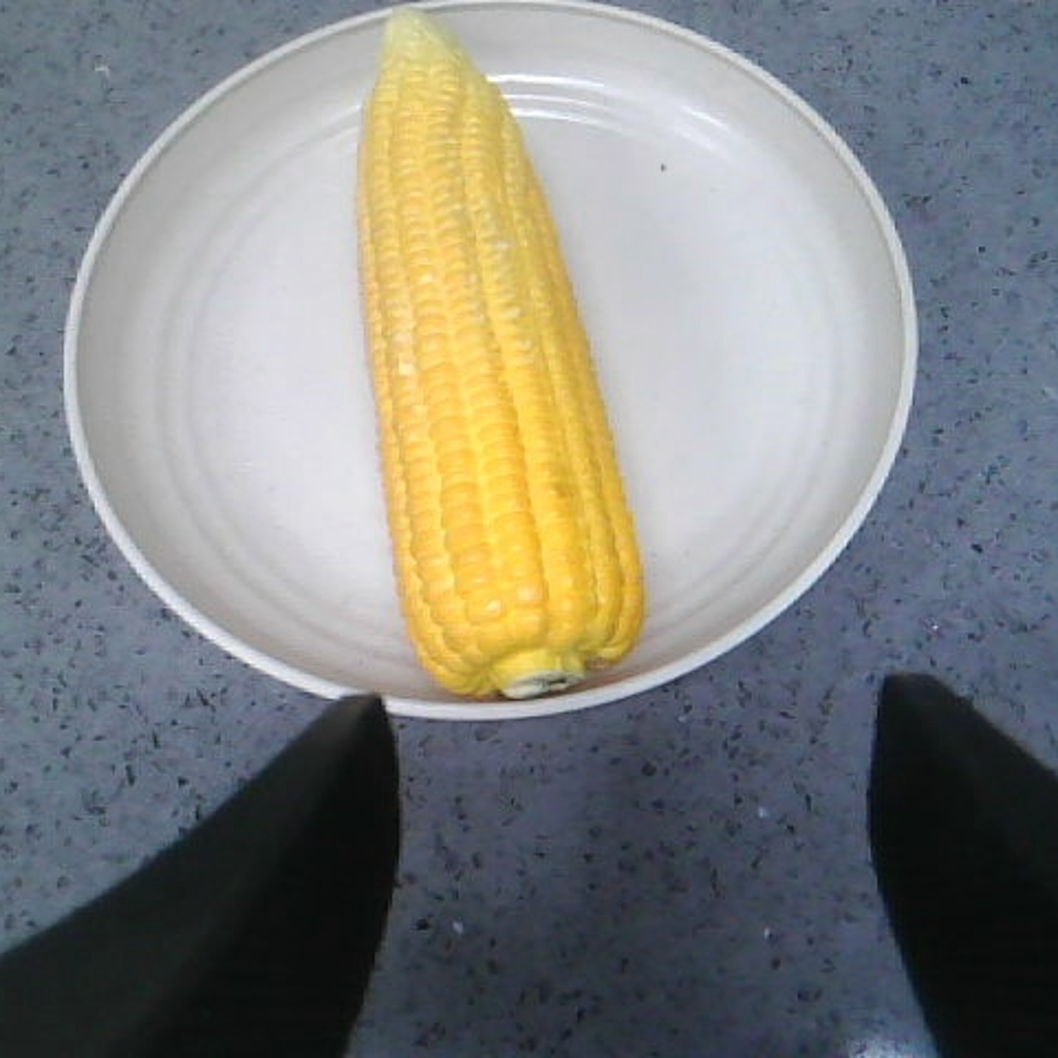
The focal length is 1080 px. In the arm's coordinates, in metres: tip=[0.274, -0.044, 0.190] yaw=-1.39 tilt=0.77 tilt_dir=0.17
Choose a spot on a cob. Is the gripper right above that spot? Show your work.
Cob: pixel (516, 563)
Spot straight below the gripper: (616, 833)
Gap right in the picture ≈ -0.020 m
Gap up in the picture ≈ 0.043 m
Picture right, in the arm's axes = (cos(yaw), sin(yaw)) = (cos(-1.39), sin(-1.39)) = (0.180, -0.984)
Picture up, in the arm's axes = (-sin(yaw), cos(yaw)) = (0.984, 0.180)
Move = gap right × picture right + gap up × picture up = -0.020 × (0.180, -0.984) + 0.043 × (0.984, 0.180) = (0.039, 0.027) m
New position = tip + move = (0.274, -0.044) + (0.039, 0.027) = (0.313, -0.017) m
Distance to move = √(0.039² + 0.027²) = 0.047 m
Lined up (within 0.02 m)? 0.047 ≥ 0.02, so no
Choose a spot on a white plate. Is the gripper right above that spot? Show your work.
White plate: pixel (737, 263)
Spot straight below the gripper: (616, 833)
Gap right in the picture ≈ 0.030 m
Gap up in the picture ≈ 0.143 m
Picture right, in the arm's axes = (cos(yaw), sin(yaw)) = (cos(-1.39), sin(-1.39)) = (0.180, -0.984)
Picture up, in the arm's axes = (-sin(yaw), cos(yaw)) = (0.984, 0.180)
Move = gap right × picture right + gap up × picture up = 0.030 × (0.180, -0.984) + 0.143 × (0.984, 0.180) = (0.146, -0.004) m
New position = tip + move = (0.274, -0.044) + (0.146, -0.004) = (0.420, -0.048) m
Distance to move = √(0.146² + (-0.004)²) = 0.146 m
Lined up (within 0.02 m)? 0.146 ≥ 0.02, so no
